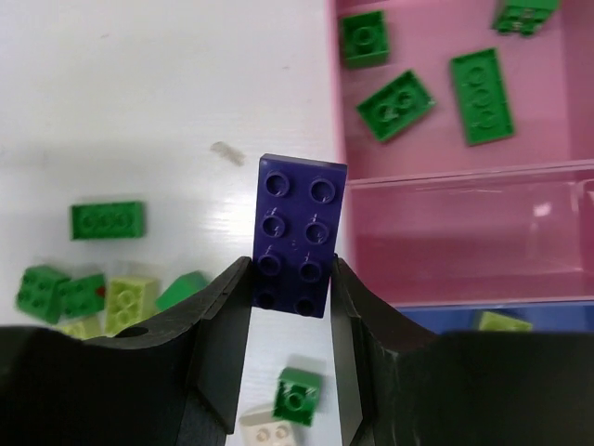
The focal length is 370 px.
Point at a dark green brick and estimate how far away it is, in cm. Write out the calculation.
Location: (38, 299)
Edge pixels: (35, 315), (50, 267)
Apparent size = sqrt((50 - 35)^2 + (315 - 267)^2) = 50 px
Real size: about 4.3 cm
Distance = focal length * real size / apparent size = 370 * 4.3 / 50 = 31.8 cm
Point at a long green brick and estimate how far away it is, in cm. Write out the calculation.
Location: (97, 220)
Edge pixels: (107, 202), (108, 237)
Apparent size = sqrt((108 - 107)^2 + (237 - 202)^2) = 35 px
Real size: about 3.0 cm
Distance = focal length * real size / apparent size = 370 * 3.0 / 35 = 31.7 cm
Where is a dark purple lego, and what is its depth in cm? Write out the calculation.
Location: (300, 190)
Edge pixels: (255, 230), (335, 241)
Apparent size = sqrt((335 - 255)^2 + (241 - 230)^2) = 81 px
Real size: about 3.0 cm
Distance = focal length * real size / apparent size = 370 * 3.0 / 81 = 13.7 cm
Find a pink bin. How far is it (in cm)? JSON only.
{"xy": [455, 222], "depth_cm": 27.3}
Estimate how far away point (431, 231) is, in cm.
27.5
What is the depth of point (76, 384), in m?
0.04
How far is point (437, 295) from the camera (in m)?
0.23
